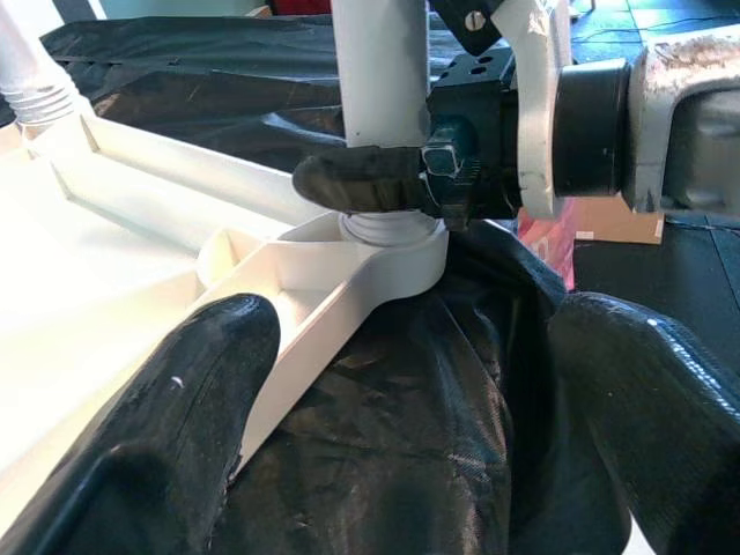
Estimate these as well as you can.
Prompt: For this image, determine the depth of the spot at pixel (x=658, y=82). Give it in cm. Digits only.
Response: 13

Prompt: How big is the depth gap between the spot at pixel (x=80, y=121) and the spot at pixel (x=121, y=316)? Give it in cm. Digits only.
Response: 12

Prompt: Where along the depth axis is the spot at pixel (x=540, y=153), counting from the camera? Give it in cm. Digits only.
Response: 15

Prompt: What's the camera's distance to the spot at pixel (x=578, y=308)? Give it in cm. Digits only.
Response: 9

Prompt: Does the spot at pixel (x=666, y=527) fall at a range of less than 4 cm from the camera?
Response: No.

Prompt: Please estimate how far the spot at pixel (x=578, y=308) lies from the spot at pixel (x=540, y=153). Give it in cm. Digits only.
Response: 8

